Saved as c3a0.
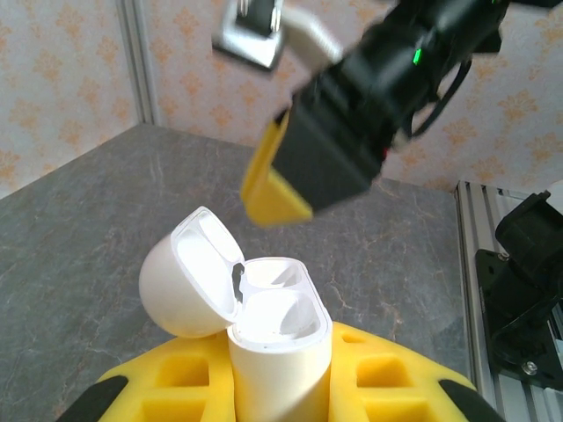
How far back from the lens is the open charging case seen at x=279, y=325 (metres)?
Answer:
That's 0.068 m.
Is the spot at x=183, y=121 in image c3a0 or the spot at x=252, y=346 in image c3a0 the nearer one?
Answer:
That's the spot at x=252, y=346 in image c3a0.
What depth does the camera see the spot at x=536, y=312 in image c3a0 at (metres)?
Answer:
That's 0.383 m.
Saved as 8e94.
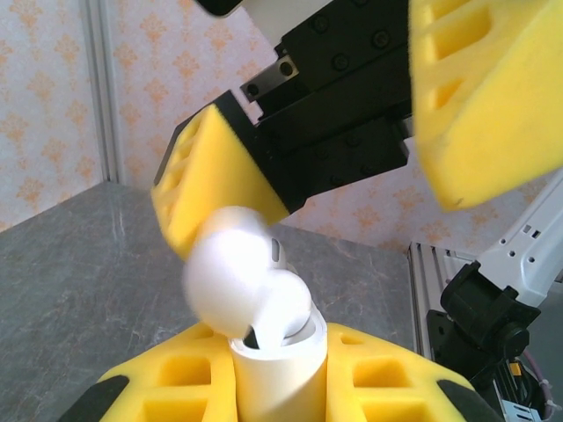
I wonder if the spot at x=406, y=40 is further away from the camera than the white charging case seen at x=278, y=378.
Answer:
yes
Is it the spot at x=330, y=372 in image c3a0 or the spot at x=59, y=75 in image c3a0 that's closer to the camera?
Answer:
The spot at x=330, y=372 in image c3a0 is the nearer one.
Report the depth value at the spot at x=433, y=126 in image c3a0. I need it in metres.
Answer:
Roughly 0.646 m from the viewpoint.
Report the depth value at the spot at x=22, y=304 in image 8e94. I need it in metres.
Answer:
Estimated at 0.466 m.
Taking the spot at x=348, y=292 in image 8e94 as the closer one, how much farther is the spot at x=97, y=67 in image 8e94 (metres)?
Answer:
My estimate is 0.167 m.
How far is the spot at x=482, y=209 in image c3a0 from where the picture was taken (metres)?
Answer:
Approximately 0.610 m.
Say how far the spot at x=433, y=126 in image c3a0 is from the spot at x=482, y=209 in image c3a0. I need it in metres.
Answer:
Around 0.175 m.
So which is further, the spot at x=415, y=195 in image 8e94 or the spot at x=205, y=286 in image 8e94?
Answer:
Probably the spot at x=415, y=195 in image 8e94.
